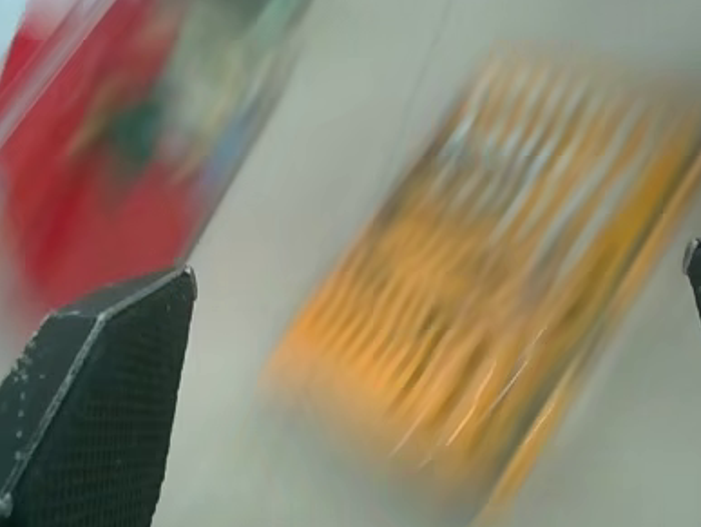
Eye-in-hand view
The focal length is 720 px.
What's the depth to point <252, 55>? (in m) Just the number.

0.60

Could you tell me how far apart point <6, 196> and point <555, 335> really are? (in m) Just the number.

0.31

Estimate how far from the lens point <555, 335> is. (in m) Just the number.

0.34

